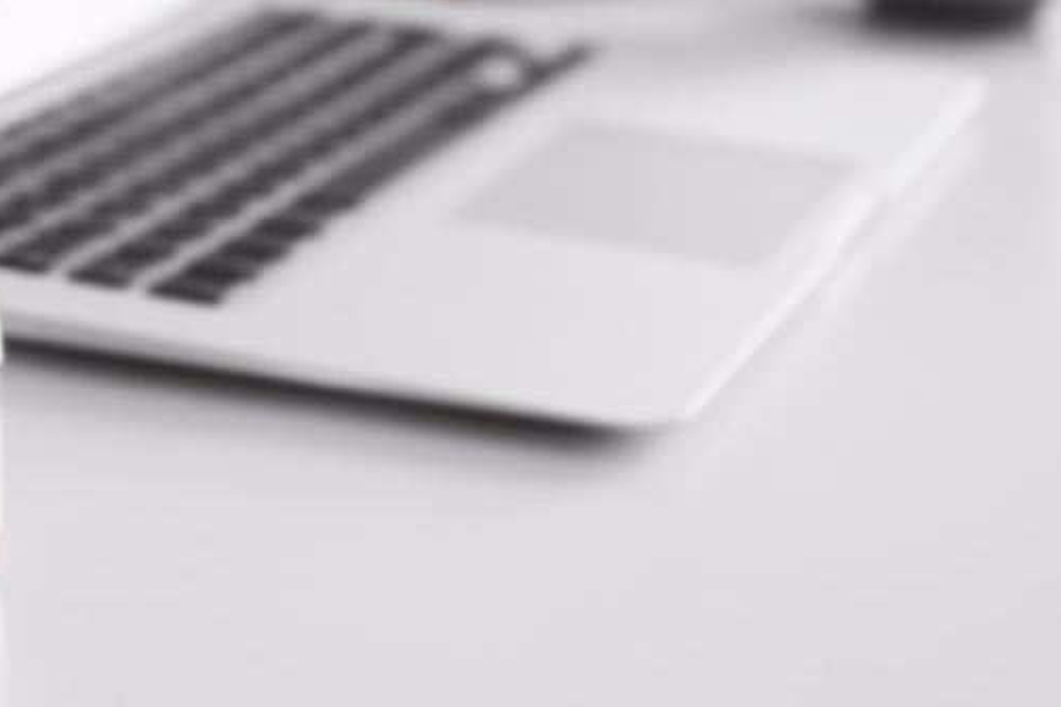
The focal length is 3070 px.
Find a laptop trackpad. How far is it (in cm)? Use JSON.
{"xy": [661, 193], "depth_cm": 71.1}
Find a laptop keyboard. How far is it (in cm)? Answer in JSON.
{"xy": [222, 148], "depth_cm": 72.0}
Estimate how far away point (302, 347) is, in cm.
61.4
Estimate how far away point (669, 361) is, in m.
0.612
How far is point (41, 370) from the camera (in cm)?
62.6
